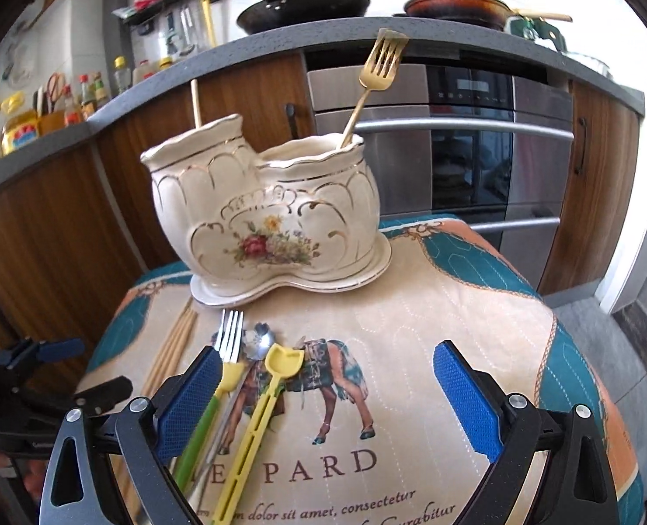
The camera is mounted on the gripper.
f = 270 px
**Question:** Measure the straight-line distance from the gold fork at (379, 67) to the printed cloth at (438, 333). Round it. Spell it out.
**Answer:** Eight inches

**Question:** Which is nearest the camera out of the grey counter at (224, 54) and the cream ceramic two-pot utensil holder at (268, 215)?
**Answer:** The cream ceramic two-pot utensil holder

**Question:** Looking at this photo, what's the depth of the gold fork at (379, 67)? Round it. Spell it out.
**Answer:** Seven inches

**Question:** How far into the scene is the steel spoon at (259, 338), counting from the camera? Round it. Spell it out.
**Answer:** Eight inches

